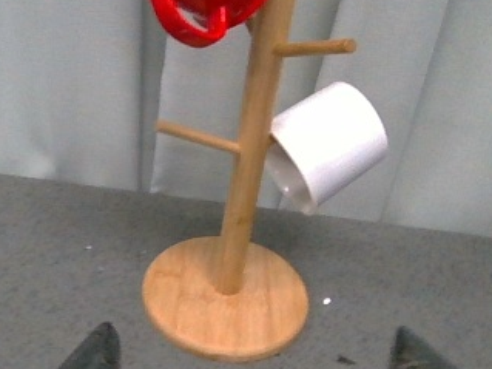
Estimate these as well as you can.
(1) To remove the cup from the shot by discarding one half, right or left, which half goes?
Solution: right
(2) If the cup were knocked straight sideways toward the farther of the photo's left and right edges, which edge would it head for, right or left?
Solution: left
